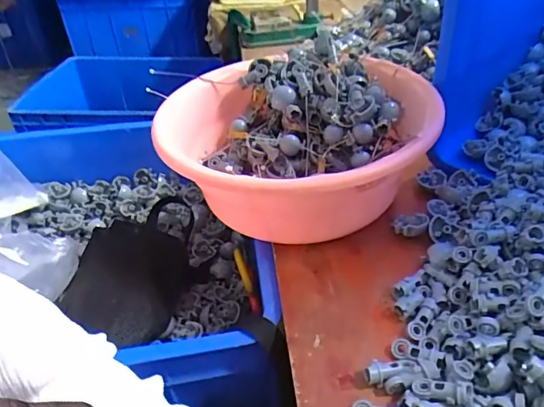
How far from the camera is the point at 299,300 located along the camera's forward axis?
48.1 centimetres

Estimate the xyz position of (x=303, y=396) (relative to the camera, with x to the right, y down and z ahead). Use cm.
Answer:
(2.7, 16.0, 38.9)

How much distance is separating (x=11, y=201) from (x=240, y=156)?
459 mm

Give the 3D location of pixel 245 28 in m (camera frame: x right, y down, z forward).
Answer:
(-0.074, -0.493, 1.339)

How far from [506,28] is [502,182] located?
12.40 inches

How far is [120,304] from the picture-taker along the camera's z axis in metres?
0.57

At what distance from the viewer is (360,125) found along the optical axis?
589mm

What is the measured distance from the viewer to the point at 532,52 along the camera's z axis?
808 millimetres

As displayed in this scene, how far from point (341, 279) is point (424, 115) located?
306mm

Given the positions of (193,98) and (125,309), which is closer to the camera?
(125,309)

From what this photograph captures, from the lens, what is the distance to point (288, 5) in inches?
79.95

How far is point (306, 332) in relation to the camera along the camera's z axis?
44.1 centimetres

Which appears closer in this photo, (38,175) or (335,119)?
(335,119)

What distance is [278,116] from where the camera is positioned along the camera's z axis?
63.7 cm

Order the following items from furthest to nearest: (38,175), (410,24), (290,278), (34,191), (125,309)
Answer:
(410,24) > (38,175) > (34,191) > (125,309) > (290,278)

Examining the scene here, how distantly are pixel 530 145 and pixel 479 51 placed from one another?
0.16 metres

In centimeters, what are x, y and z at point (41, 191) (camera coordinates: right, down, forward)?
(-41.1, -2.2, 86.6)

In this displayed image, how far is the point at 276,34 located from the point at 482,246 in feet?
3.36

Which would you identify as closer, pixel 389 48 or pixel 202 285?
pixel 202 285

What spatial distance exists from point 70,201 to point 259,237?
1.631 ft

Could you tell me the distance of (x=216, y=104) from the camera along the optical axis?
71.4 cm

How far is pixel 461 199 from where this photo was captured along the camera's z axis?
55.8cm

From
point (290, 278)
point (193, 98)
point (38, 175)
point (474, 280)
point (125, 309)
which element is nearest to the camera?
point (474, 280)
